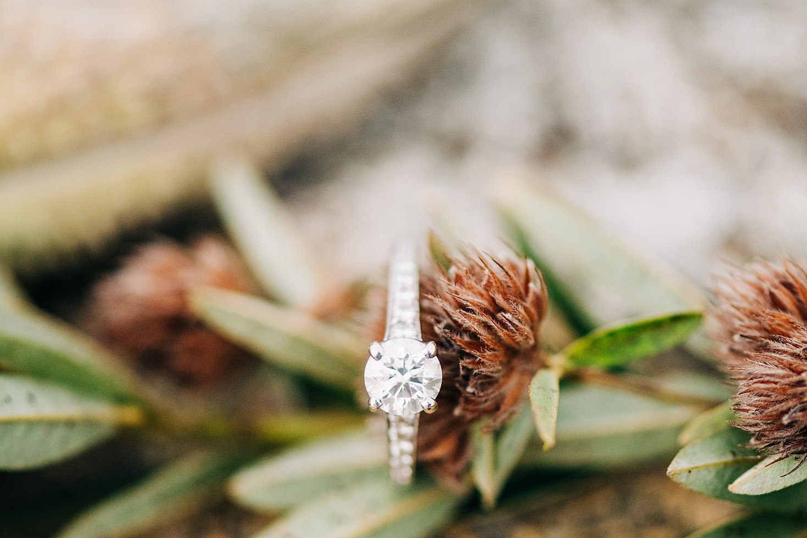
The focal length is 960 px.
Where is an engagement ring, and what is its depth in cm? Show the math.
Pixel: (402, 365)
Edge pixels: (402, 484), (404, 242)
Size in the image = sqrt((404 - 402)^2 + (484 - 242)^2) = 242 px
Real size ≈ 2.1 cm
Distance = focal length * real size / size in the image = 960 * 2.1 / 242 = 8.3 cm
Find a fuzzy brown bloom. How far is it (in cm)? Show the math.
Pixel: (479, 351)
Edge pixels: (448, 480), (503, 256)
Size in the image = sqrt((503 - 448)^2 + (480 - 256)^2) = 231 px
Real size ≈ 2.0 cm
Distance = focal length * real size / size in the image = 960 * 2.0 / 231 = 8.3 cm
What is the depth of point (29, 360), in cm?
9.6
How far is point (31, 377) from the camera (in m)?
0.097
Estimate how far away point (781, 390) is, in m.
0.075
